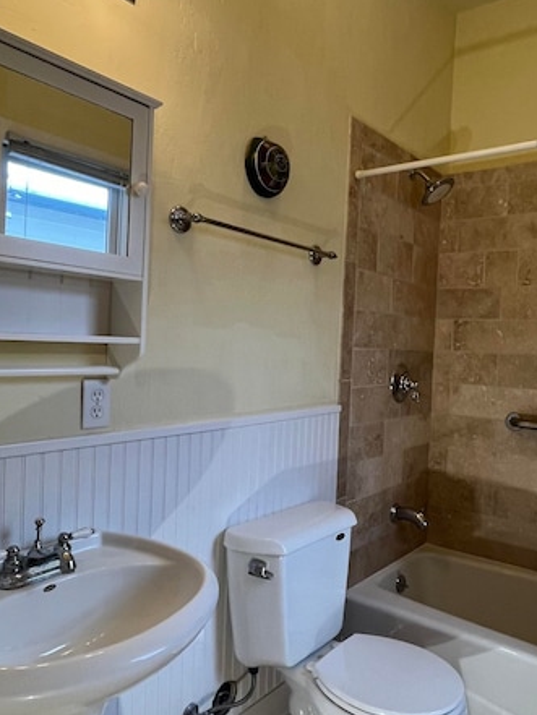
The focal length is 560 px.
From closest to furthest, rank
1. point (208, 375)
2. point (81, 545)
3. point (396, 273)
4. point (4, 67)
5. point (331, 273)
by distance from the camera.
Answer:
point (4, 67) < point (81, 545) < point (208, 375) < point (331, 273) < point (396, 273)

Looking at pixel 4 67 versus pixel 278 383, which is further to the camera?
pixel 278 383

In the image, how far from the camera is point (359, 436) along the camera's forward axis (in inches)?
85.1

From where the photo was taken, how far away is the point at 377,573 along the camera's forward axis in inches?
89.0

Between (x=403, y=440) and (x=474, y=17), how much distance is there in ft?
6.62

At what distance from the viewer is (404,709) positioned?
52.6 inches

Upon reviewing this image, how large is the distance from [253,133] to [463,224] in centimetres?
130

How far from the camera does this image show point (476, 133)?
8.44 ft

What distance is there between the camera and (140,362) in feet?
4.69

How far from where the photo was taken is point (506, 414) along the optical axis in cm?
241

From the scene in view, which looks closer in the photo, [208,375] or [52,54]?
[52,54]

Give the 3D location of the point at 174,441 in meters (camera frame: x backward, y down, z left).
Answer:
(-1.49, 0.22, 0.24)

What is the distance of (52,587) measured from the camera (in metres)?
1.15

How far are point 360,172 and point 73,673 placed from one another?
5.79 ft

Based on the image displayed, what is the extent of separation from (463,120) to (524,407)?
1400 millimetres

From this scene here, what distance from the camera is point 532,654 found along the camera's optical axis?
5.49ft

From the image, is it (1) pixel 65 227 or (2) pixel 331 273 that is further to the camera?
(2) pixel 331 273

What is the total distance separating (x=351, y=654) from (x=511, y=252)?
1.78 metres

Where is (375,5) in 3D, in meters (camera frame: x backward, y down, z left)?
(-2.11, -1.34, -0.42)

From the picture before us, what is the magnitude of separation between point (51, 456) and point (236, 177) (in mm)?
900

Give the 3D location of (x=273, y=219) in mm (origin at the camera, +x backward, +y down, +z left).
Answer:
(-1742, -426, -25)

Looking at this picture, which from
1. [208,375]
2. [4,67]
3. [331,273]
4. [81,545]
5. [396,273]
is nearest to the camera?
[4,67]

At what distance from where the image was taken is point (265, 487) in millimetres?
1760
